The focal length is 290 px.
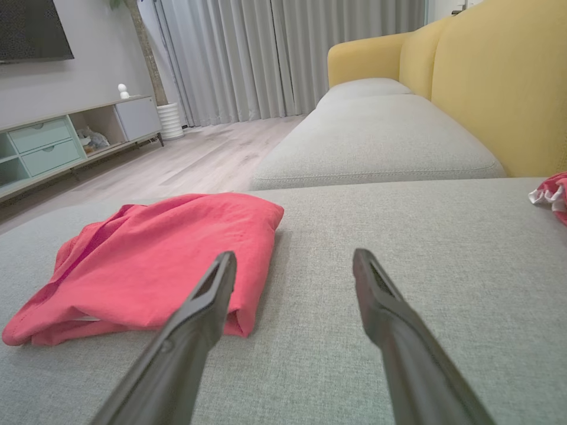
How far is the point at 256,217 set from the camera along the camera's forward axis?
0.260 m

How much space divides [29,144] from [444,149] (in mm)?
2295

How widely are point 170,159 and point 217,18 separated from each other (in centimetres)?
201.2

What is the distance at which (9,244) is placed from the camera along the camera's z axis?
16.95 inches

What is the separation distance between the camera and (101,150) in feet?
8.002

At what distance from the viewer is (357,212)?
0.332 meters

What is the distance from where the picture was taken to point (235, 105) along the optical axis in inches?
150.45

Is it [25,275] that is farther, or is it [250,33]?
[250,33]

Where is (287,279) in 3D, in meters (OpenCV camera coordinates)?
(0.003, 0.057, 0.243)

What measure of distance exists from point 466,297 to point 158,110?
3.439 meters

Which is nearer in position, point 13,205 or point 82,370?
point 82,370

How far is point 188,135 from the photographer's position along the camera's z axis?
345.7cm

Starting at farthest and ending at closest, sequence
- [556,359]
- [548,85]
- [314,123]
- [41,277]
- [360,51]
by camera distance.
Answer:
[360,51]
[314,123]
[548,85]
[41,277]
[556,359]

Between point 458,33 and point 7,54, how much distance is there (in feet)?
8.620

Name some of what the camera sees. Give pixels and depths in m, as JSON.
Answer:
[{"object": "TV cabinet", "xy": [0, 159], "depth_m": 1.702}]

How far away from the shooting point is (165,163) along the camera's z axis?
2378mm

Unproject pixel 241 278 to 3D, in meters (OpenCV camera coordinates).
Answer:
(-0.029, 0.046, 0.200)

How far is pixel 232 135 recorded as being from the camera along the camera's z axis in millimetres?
3084
